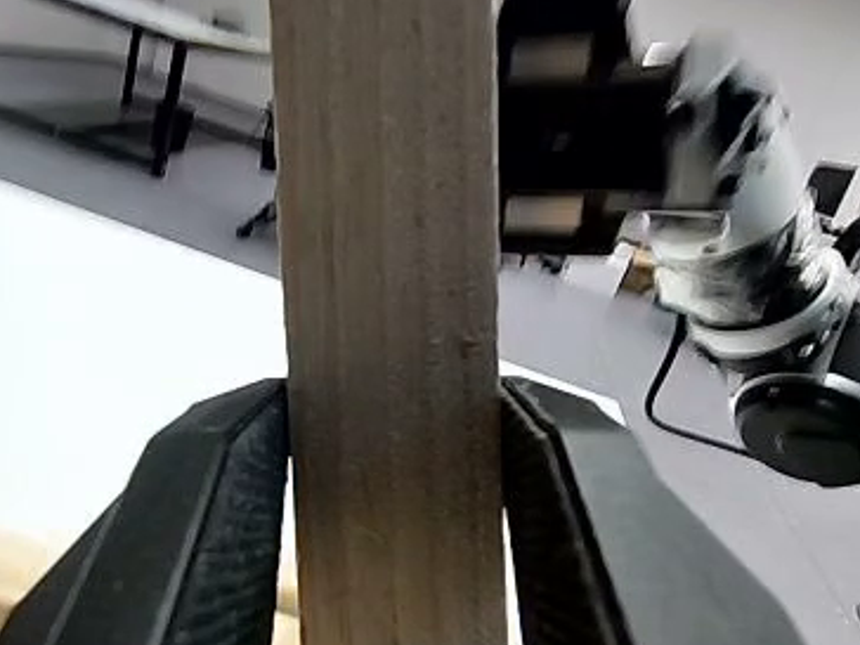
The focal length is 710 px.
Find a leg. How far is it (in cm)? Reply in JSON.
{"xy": [379, 209], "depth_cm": 8.7}
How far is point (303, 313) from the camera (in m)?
0.089
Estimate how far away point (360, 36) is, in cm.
8.5
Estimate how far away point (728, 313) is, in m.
0.323
